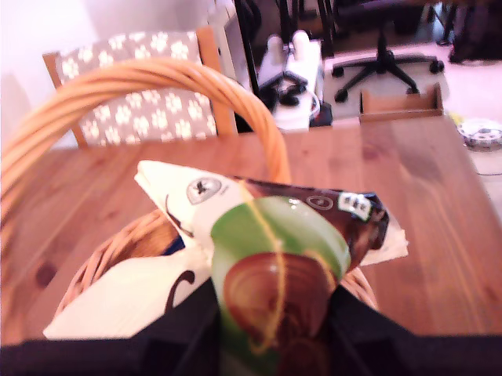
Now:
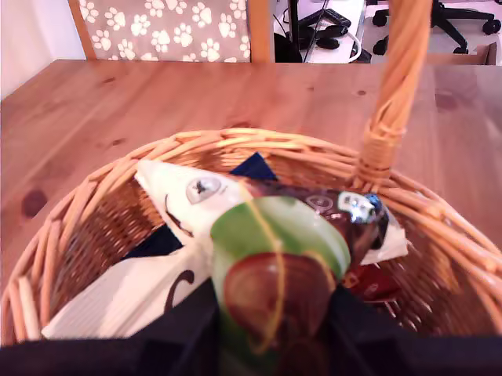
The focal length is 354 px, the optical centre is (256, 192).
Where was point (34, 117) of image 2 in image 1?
[37, 202]
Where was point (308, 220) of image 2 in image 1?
moved
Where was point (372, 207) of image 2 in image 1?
moved
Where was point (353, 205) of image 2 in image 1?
moved
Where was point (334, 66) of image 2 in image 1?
[284, 133]
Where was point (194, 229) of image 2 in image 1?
moved
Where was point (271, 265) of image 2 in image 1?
moved
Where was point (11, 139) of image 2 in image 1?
[19, 222]
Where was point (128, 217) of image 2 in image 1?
hidden
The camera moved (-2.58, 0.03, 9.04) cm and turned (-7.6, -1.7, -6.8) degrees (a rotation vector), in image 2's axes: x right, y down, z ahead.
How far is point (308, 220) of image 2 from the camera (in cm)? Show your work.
In image 1: it moved, so can't triangulate
Estimated depth ~ 10.0 cm
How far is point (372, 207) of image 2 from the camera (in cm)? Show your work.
In image 1: it moved, so can't triangulate
Estimated depth ~ 11.1 cm
